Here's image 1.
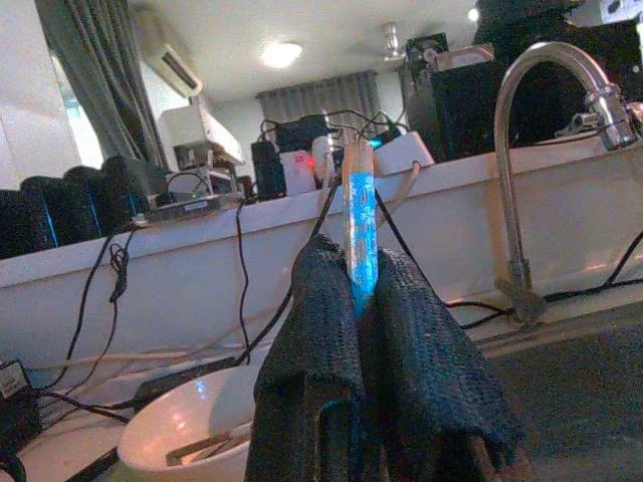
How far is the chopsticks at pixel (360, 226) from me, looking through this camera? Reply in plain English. The chopsticks at pixel (360, 226) have a depth from the camera of 0.085 m.
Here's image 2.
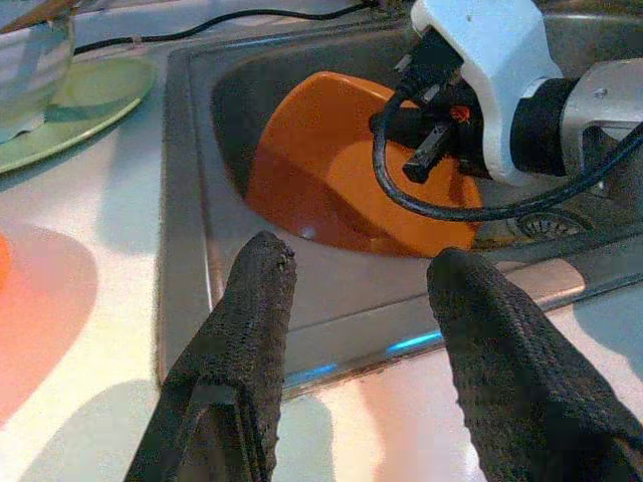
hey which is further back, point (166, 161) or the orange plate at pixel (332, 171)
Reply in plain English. From the camera's viewpoint, the farther of point (166, 161) and the orange plate at pixel (332, 171) is the orange plate at pixel (332, 171).
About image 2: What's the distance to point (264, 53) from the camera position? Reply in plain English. In camera coordinates, point (264, 53) has a depth of 0.408 m.
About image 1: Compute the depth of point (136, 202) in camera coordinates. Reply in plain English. The camera sees point (136, 202) at a depth of 0.586 m.
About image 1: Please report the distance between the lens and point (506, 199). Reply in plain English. Point (506, 199) is at a depth of 0.526 m.
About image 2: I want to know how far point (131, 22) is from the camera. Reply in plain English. Relative to the camera, point (131, 22) sits at a depth of 0.438 m.
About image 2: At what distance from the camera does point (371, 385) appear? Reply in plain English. As far as I can tell, point (371, 385) is 0.130 m from the camera.
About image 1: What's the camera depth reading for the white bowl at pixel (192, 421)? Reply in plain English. The camera sees the white bowl at pixel (192, 421) at a depth of 0.393 m.
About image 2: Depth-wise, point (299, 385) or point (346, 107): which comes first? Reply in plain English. Of point (346, 107) and point (299, 385), the one nearer the lens is point (299, 385).
